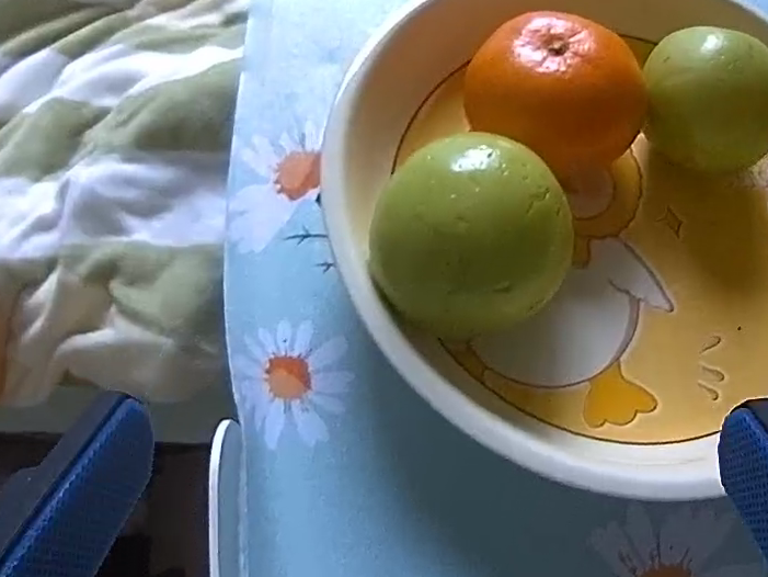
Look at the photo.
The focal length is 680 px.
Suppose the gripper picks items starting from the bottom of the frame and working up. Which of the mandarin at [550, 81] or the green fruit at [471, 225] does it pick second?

the mandarin

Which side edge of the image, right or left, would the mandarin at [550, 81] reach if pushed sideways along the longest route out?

left

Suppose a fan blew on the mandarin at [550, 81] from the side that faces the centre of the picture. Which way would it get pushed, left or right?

right

